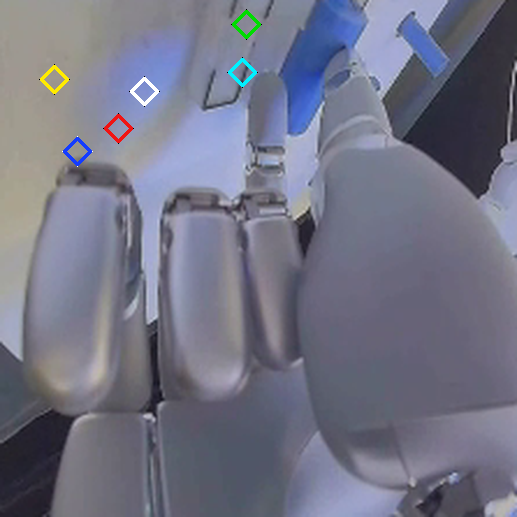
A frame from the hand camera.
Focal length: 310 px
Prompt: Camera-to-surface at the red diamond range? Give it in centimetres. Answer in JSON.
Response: {"answer_cm": 11.3}

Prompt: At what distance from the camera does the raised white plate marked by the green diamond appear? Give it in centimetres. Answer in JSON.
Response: {"answer_cm": 9.8}

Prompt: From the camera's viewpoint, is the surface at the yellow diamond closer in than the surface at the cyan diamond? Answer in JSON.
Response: {"answer": true}

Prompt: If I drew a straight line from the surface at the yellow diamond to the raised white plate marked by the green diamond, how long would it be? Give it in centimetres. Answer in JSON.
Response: {"answer_cm": 6.7}

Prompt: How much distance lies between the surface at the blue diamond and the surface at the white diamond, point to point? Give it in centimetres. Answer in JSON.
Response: {"answer_cm": 3.2}

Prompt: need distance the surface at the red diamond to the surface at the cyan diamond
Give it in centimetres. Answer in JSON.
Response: {"answer_cm": 5.3}

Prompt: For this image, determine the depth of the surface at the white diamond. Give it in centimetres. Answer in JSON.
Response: {"answer_cm": 10.8}

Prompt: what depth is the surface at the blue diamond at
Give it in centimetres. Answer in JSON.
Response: {"answer_cm": 10.7}

